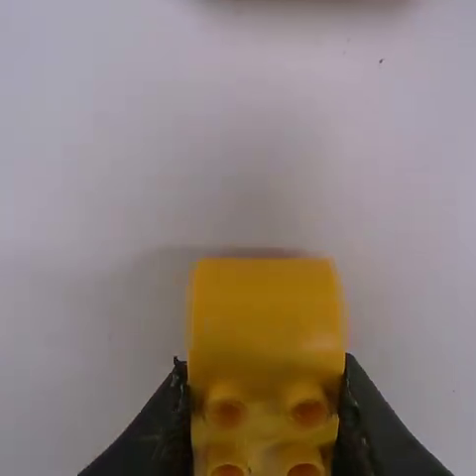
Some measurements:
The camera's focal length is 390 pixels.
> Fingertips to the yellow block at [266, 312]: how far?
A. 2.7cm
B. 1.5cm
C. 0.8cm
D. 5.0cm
A
